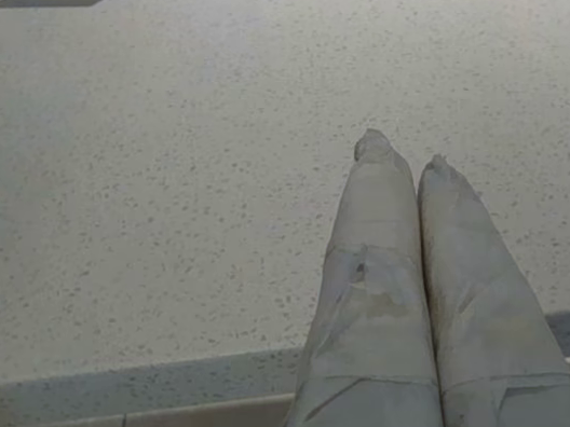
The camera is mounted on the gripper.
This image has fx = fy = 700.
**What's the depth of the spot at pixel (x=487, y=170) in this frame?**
That's 0.385 m.

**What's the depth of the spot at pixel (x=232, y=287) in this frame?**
That's 0.356 m.

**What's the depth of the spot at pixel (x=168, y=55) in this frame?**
That's 0.543 m.

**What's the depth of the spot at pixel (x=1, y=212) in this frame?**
That's 0.433 m.

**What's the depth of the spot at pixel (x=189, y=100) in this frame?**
That's 0.492 m.

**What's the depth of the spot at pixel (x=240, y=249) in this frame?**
That's 0.375 m.

